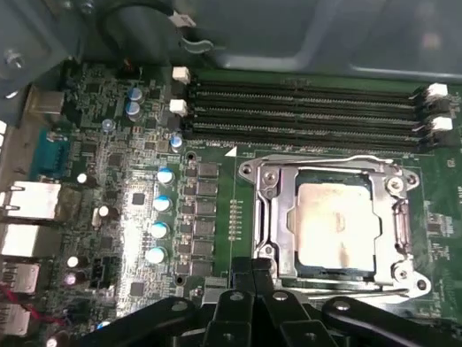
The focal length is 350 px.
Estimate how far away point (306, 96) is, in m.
0.21
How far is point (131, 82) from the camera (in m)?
0.21
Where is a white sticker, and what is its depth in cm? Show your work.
Location: (181, 19)
Edges: (169, 16), (195, 25)
Size in pixels = sqrt((195 - 169)**2 + (25 - 16)**2) = 28 px
Physical size ~ 1.4 cm
Distance = focal length * physical size / size in pixels = 350 * 1.4 / 28 = 17.5 cm
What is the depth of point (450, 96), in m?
0.22
